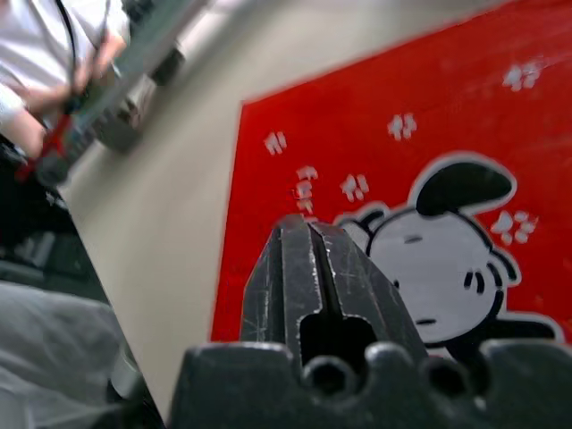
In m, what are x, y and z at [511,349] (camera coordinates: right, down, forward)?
(0.037, 0.022, 0.056)

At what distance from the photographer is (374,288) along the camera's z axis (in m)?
0.07

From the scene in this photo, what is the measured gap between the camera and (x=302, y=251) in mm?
73

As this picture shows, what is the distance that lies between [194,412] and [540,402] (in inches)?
1.88

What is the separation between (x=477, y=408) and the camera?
5.0cm

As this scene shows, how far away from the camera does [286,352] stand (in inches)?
2.22

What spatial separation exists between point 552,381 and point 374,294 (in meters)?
0.03

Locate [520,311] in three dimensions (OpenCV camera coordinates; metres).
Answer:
(0.079, 0.032, 0.116)

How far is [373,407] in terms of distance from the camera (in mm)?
51

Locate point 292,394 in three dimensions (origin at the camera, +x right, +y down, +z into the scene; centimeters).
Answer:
(0.2, 2.6, 5.1)

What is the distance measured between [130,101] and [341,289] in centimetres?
44.2

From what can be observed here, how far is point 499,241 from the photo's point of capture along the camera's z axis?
0.13 m

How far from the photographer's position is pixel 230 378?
5.3 cm

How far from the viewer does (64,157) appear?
45.0 centimetres

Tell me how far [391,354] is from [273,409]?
2.4 cm

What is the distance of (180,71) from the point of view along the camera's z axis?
1.588ft
